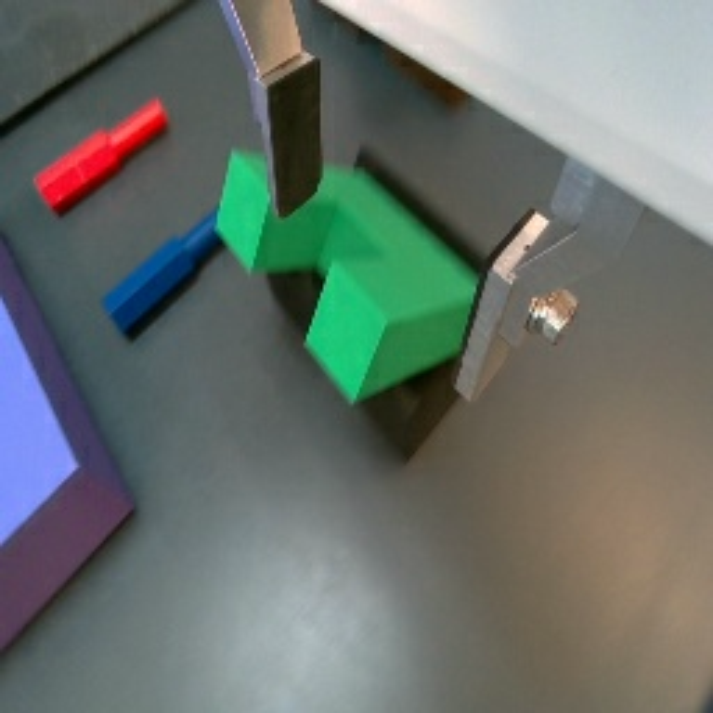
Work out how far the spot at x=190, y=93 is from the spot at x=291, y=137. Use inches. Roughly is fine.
11in

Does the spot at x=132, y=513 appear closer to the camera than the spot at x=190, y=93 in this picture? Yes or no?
Yes

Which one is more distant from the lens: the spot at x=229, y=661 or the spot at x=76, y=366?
The spot at x=76, y=366

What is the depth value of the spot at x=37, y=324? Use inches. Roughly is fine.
11in

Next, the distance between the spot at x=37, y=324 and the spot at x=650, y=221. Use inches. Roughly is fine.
15in

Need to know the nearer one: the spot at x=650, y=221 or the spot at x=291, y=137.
The spot at x=291, y=137

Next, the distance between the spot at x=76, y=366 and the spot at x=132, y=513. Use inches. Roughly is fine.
4in

